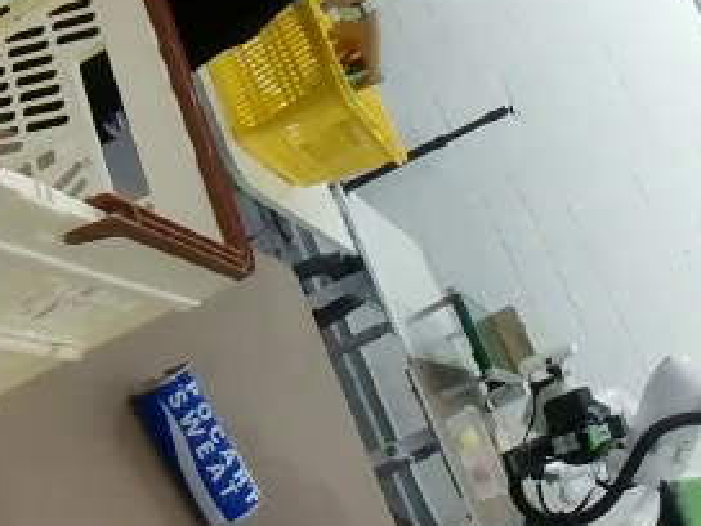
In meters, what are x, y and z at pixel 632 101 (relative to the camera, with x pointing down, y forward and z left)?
(-0.724, 4.036, -1.270)

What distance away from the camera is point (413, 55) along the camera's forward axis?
14.261 ft

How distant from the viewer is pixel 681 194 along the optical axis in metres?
3.987

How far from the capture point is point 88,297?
0.457 metres

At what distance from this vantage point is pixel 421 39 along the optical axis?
170.48 inches

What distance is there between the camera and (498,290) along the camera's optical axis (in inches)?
168.19

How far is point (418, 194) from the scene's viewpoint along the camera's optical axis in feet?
14.309

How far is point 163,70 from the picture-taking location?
0.524 m

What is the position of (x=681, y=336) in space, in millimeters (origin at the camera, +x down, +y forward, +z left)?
(334, 4019, -1488)

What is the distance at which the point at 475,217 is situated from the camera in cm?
428.3

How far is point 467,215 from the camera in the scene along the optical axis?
4293mm

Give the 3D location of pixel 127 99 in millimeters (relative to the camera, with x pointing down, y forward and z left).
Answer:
(-95, 530, 130)

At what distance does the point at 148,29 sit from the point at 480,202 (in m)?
3.811
